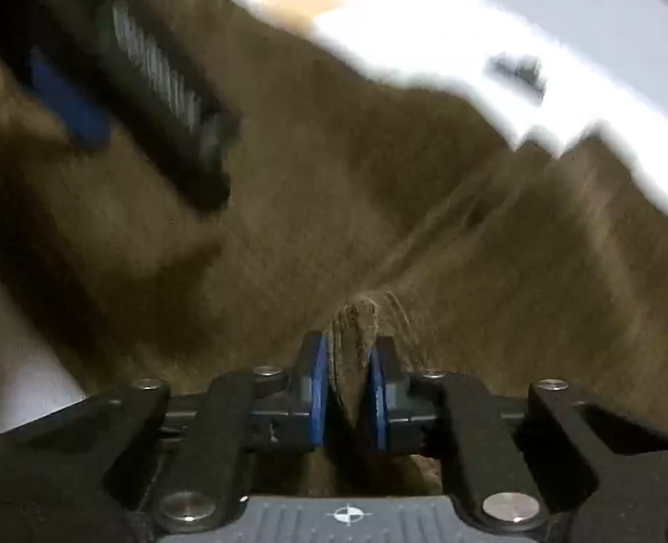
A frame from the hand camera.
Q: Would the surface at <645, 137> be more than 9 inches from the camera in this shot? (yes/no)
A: yes
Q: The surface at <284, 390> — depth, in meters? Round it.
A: 0.10 meters, roughly.
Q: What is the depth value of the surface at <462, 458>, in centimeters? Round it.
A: Depth: 7 centimeters.
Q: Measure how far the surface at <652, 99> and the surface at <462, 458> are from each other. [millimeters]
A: 478 millimeters
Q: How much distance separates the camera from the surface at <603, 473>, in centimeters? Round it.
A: Approximately 6 centimeters.
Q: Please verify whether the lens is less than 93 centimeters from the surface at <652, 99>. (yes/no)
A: yes
